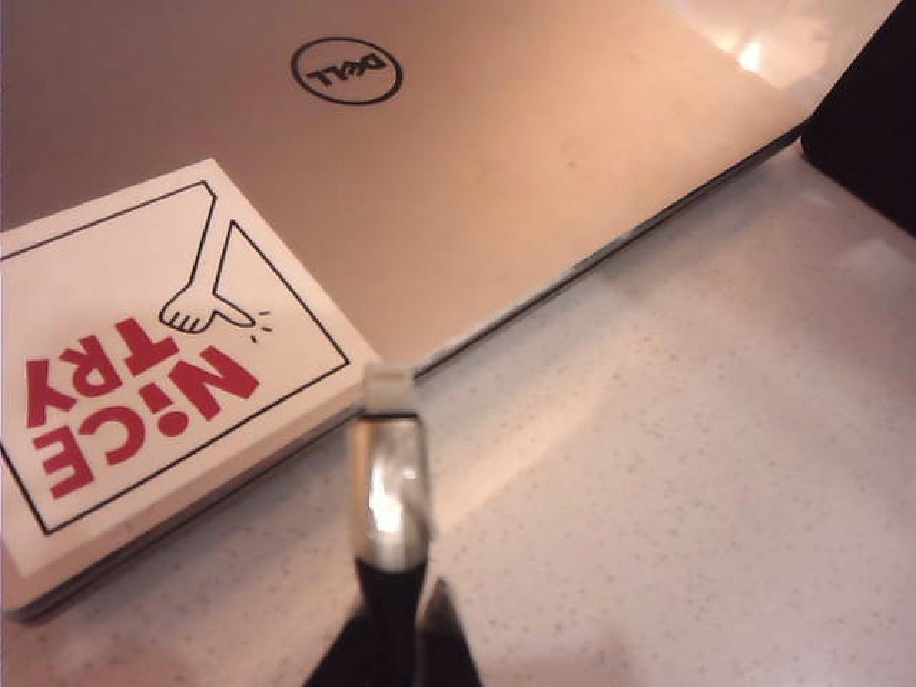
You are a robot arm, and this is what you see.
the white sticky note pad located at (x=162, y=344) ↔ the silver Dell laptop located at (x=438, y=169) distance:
104 mm
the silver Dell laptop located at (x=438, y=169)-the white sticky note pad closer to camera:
the white sticky note pad
